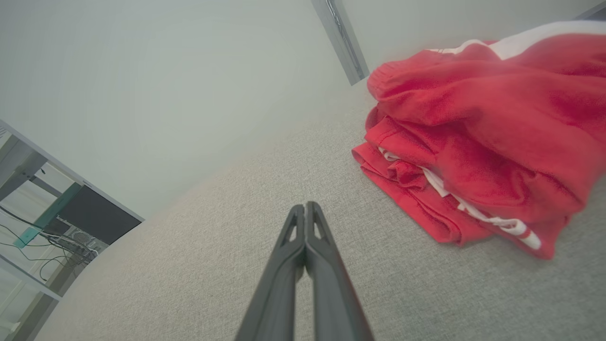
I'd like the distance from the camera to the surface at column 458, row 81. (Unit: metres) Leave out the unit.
0.152
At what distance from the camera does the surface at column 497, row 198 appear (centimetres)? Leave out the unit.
13.7
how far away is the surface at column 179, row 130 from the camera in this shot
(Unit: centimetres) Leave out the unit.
72.3
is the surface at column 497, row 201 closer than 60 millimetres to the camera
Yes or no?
no
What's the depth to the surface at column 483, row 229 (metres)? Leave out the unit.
0.146
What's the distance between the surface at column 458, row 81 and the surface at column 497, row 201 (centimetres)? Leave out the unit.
8.0
